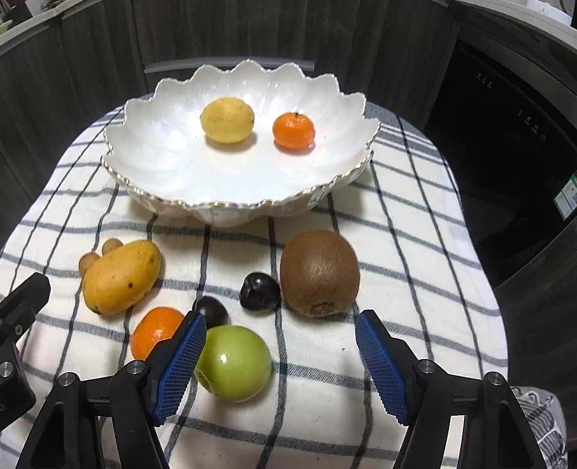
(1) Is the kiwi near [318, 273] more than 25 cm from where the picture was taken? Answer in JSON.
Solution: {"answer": false}
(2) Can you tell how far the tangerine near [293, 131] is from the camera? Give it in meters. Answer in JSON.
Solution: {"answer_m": 0.266}
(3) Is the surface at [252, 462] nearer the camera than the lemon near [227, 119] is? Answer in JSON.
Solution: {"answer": true}
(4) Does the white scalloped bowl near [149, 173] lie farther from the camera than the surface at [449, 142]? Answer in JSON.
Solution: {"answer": false}
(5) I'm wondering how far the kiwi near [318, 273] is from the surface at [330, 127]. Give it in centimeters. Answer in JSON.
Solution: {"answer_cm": 20.7}
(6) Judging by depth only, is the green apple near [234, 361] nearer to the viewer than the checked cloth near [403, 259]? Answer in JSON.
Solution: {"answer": true}
